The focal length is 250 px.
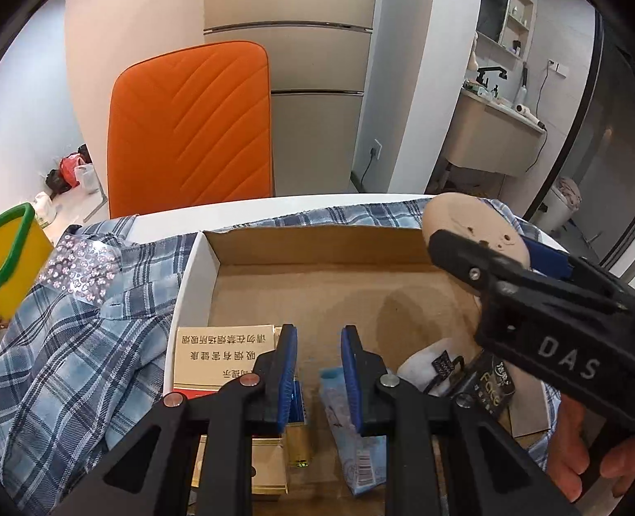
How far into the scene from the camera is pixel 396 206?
0.280 meters

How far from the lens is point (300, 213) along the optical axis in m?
0.253

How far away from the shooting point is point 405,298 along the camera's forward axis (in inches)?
7.57

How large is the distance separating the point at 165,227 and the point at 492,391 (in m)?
0.322

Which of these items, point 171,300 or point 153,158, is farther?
point 153,158

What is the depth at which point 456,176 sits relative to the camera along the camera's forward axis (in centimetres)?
168.3

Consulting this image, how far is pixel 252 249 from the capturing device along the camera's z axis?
0.184 metres

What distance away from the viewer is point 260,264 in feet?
0.644

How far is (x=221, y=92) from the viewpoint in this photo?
0.317m

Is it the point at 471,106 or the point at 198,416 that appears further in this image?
the point at 471,106

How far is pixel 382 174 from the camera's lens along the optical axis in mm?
1204

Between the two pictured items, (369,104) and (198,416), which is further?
(369,104)

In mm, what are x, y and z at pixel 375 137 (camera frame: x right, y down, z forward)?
(304, -633, 1194)

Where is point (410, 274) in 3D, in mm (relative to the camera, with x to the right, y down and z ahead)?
(80, 14, 207)

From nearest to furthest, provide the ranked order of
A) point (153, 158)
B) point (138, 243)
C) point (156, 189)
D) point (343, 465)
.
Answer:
point (343, 465) → point (138, 243) → point (153, 158) → point (156, 189)

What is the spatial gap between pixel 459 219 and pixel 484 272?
0.054 meters

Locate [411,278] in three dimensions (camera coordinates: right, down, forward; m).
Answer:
(0.080, 0.017, 0.204)

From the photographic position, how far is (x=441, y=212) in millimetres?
130

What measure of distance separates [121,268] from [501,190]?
7.262 ft

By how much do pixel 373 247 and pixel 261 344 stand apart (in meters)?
0.118

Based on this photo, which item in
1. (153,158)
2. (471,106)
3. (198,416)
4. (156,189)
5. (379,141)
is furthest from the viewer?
(379,141)

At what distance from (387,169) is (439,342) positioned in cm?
114.5

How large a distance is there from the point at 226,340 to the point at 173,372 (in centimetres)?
3.5
